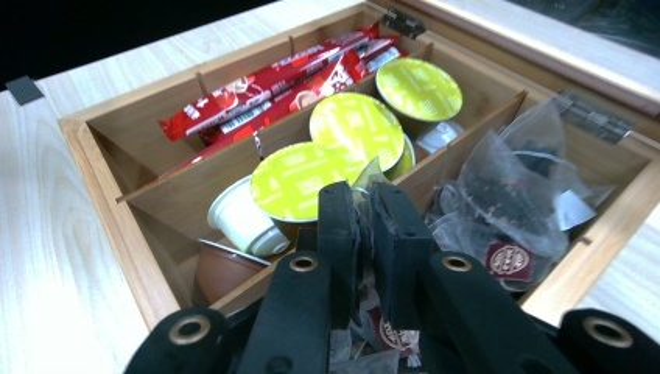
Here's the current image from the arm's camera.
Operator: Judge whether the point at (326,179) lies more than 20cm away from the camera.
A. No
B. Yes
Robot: A
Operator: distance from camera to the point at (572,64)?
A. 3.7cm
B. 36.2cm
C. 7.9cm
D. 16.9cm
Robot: D
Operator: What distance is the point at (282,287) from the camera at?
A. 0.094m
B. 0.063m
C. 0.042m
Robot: B
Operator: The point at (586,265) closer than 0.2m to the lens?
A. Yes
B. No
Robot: A
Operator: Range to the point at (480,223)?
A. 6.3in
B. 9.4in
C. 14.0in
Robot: A
